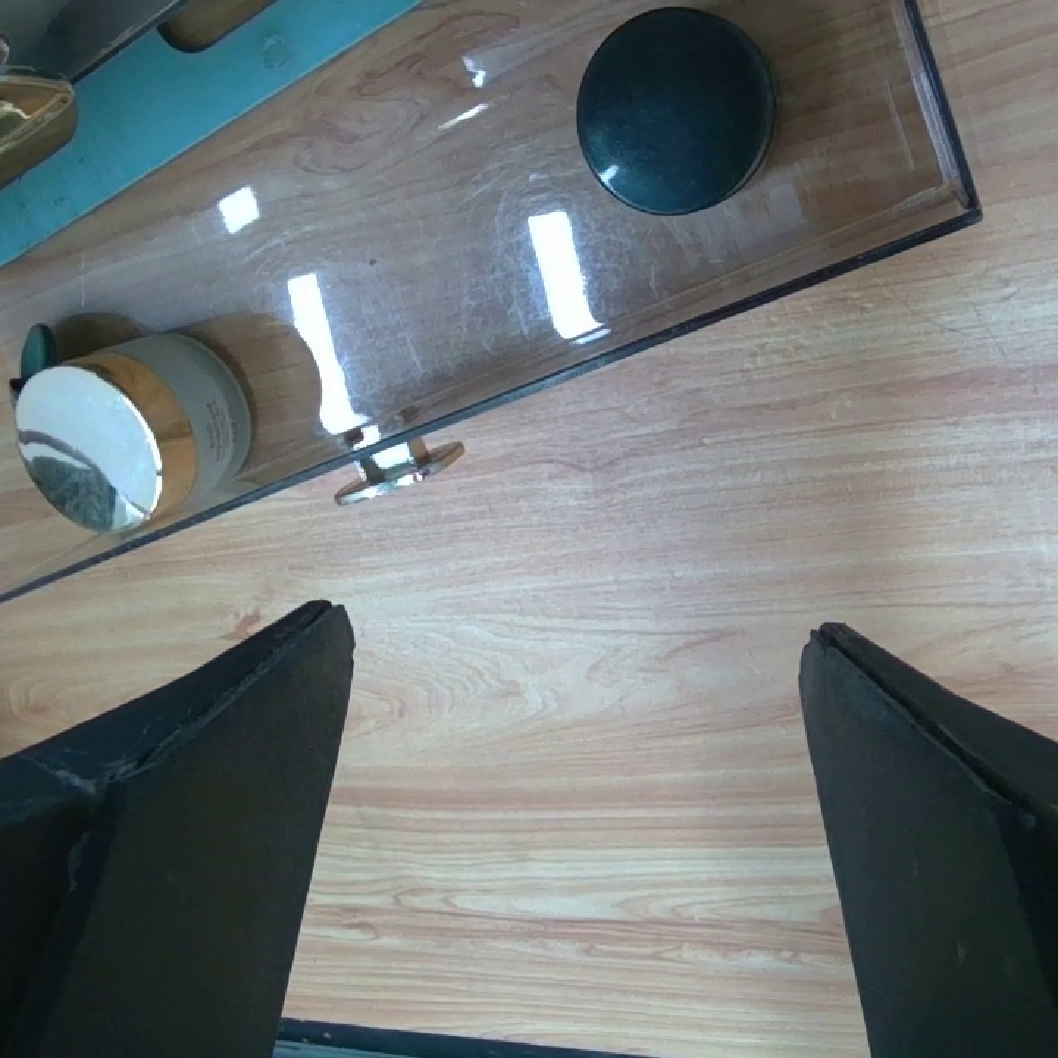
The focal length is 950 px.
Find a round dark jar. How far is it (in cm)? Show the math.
Pixel: (673, 109)
Opposite edges: (576, 112), (773, 112)
Size in the image = 773 − 576 = 197 px
Real size ≈ 4.6 cm
Distance from the camera = focal length × real size / size in the image = 950 × 4.6 / 197 = 22.2 cm
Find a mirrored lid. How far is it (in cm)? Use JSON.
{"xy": [122, 429], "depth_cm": 28.4}
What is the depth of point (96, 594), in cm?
38.9
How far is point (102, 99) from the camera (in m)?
0.301
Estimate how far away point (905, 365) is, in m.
0.258
